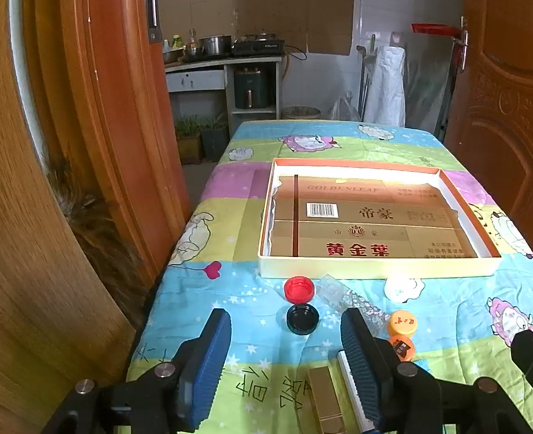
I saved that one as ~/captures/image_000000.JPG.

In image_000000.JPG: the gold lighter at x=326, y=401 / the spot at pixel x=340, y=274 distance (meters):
0.138
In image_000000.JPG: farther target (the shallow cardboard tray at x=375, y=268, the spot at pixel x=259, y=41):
spot at pixel x=259, y=41
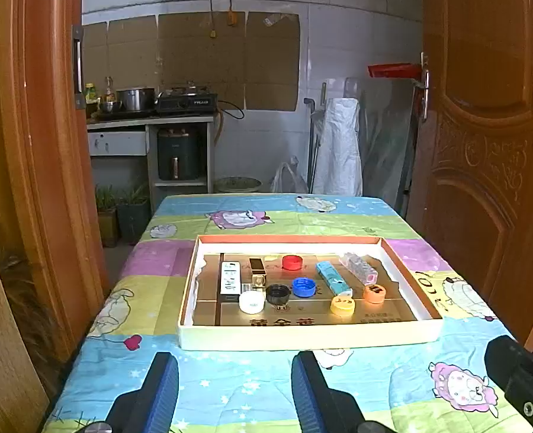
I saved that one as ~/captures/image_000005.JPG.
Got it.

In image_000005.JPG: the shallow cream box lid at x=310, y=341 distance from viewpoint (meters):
0.363
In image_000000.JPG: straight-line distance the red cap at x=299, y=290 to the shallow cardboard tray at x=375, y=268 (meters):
0.084
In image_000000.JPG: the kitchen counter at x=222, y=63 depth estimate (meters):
1.536
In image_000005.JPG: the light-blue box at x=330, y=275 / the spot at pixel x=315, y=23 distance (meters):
2.147
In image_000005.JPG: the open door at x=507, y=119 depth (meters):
0.725
